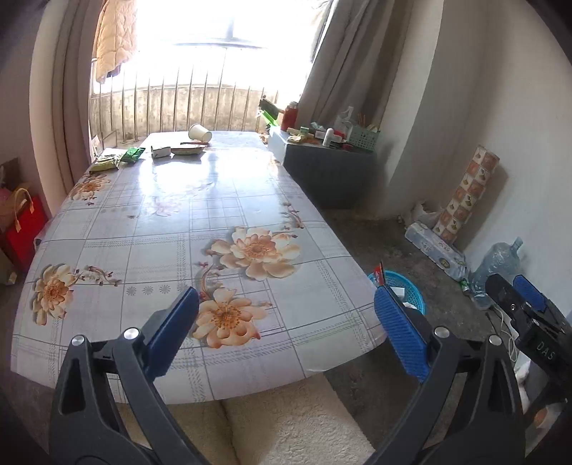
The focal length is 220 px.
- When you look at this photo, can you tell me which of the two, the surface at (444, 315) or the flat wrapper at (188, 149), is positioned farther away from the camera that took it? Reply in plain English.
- Probably the surface at (444, 315).
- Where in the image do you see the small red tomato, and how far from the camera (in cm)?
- I don't see the small red tomato anywhere in the frame.
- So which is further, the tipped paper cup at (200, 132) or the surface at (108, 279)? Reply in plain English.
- I think the tipped paper cup at (200, 132).
